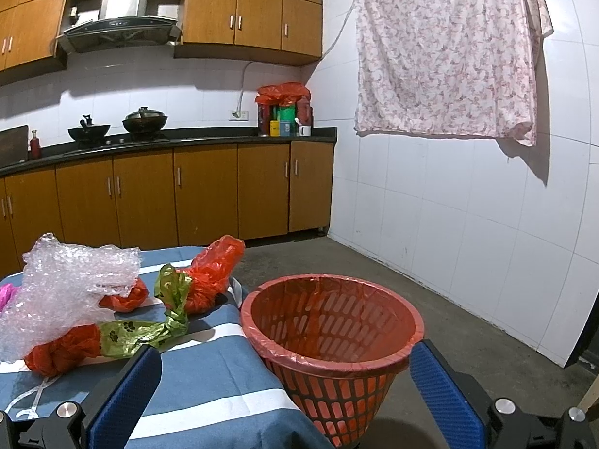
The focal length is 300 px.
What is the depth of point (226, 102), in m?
2.128
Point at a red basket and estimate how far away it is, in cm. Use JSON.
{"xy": [336, 338], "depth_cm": 57.4}
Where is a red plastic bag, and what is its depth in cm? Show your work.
Position in the image: (209, 270)
Opposite edges: (198, 255), (226, 290)
Size in pixels = √((226 − 198)² + (290 − 255)²) = 45 px
True size ≈ 6.7 cm
Depth = focal length × true size / size in pixels = 300 × 6.7 / 45 = 44.7 cm
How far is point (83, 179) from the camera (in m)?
1.397
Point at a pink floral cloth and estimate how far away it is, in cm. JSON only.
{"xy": [417, 52], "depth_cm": 123.6}
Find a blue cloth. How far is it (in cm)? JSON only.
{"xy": [220, 426], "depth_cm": 24.1}
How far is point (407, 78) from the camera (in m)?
1.364
